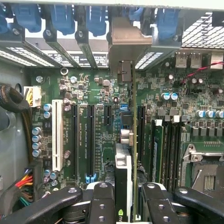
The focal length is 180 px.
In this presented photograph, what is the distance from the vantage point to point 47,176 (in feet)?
0.749

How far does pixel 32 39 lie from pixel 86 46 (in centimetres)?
3.6

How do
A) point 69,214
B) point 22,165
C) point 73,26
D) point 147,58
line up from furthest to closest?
1. point 22,165
2. point 147,58
3. point 73,26
4. point 69,214

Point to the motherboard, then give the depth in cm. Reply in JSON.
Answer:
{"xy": [199, 93], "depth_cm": 22.9}

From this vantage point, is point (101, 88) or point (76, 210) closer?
point (76, 210)

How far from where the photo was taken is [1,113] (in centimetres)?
17.9

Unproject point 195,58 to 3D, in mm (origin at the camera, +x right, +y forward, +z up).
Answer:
(97, 210, 61)

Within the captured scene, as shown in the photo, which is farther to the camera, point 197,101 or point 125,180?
point 197,101

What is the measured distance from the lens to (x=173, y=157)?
0.233 meters

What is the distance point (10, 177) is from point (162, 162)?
6.96 inches

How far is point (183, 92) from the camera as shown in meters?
0.229

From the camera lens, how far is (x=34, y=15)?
4.08 inches

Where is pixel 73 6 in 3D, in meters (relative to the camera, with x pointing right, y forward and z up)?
(-0.022, 0.106, 0.061)

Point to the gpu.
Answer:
(123, 163)

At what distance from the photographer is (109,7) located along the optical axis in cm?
10.7

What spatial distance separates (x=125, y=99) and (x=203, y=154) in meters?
0.121

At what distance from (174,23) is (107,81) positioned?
128mm

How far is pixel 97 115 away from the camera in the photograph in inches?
9.02

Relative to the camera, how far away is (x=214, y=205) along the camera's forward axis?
0.082 meters
